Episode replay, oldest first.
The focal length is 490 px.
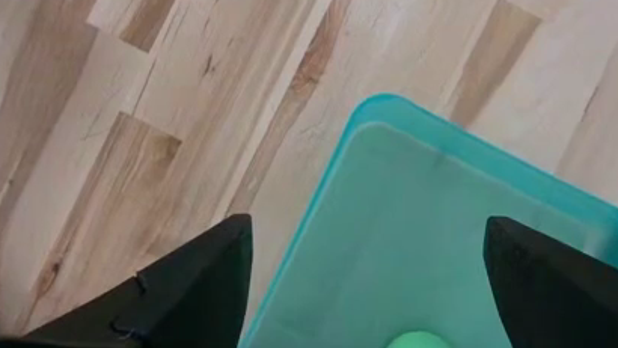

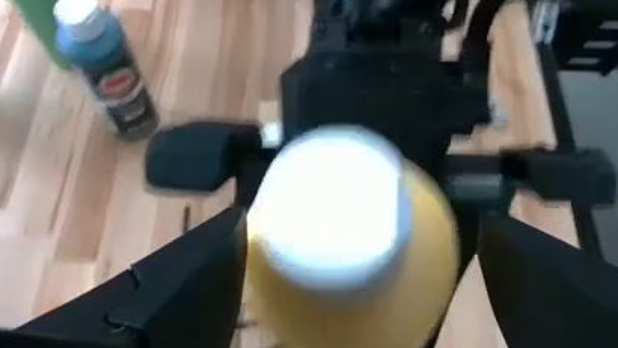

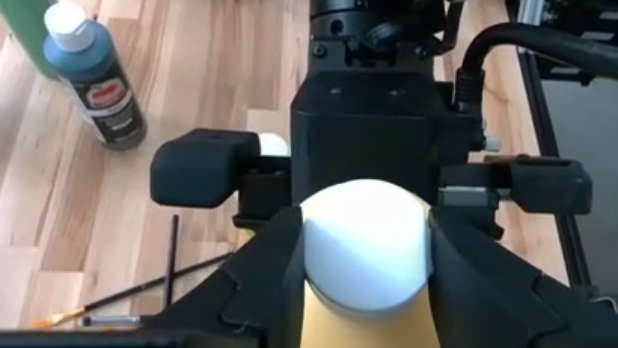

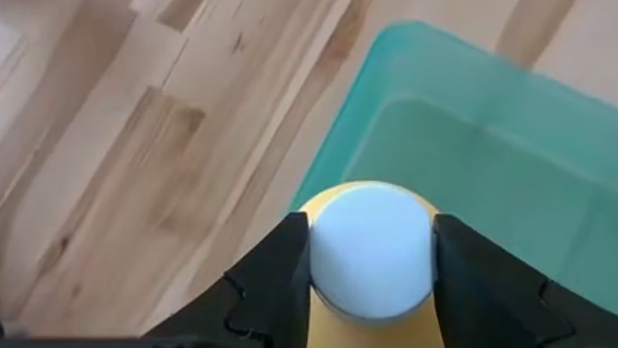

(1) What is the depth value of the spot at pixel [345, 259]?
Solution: around 0.096 meters
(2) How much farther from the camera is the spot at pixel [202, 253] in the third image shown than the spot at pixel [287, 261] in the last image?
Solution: 0.367 meters
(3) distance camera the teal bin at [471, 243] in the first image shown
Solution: around 0.312 meters
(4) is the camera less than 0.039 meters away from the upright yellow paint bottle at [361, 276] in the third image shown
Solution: no
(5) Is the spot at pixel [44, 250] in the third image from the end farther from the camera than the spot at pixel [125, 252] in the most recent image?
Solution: yes
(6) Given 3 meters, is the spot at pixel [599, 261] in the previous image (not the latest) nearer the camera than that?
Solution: yes
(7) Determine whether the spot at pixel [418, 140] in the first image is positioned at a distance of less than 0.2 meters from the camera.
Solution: no
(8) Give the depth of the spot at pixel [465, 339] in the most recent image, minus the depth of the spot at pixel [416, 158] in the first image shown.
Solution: -0.231 meters
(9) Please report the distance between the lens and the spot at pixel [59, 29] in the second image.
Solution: around 0.359 meters
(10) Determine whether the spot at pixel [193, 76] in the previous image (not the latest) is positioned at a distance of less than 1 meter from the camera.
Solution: yes
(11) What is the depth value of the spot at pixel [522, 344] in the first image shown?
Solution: around 0.088 meters
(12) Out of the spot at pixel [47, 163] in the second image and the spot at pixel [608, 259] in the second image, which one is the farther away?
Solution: the spot at pixel [608, 259] in the second image
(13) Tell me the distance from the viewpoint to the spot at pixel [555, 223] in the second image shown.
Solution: around 0.473 meters
